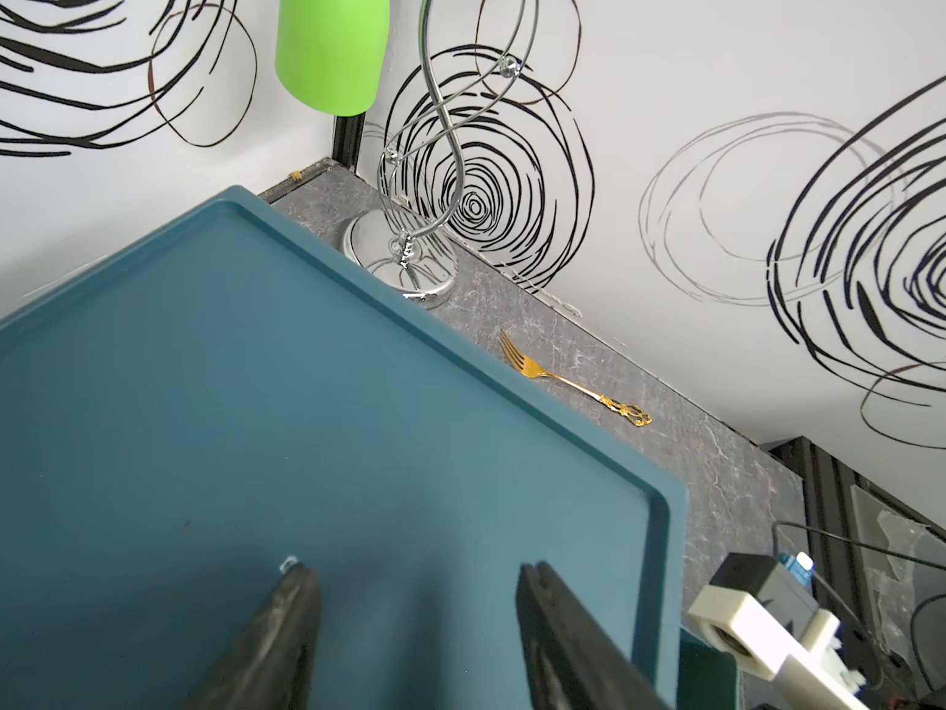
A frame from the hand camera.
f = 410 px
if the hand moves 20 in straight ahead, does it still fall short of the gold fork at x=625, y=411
no
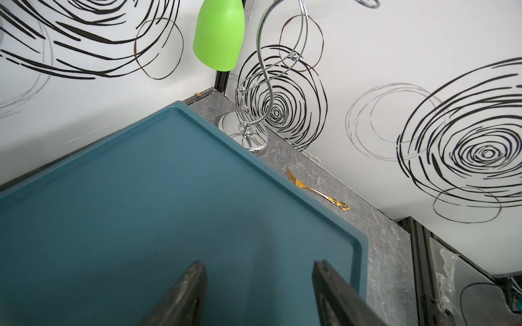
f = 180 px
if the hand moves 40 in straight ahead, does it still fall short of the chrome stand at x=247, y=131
no
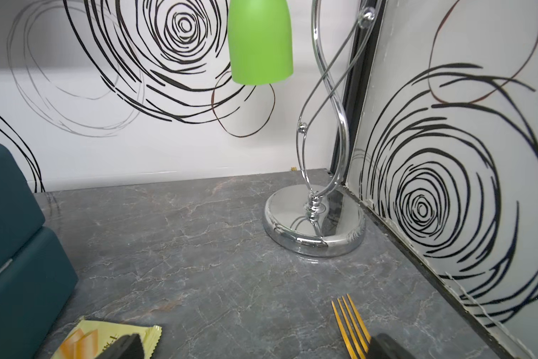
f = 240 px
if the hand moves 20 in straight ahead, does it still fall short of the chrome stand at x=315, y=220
no
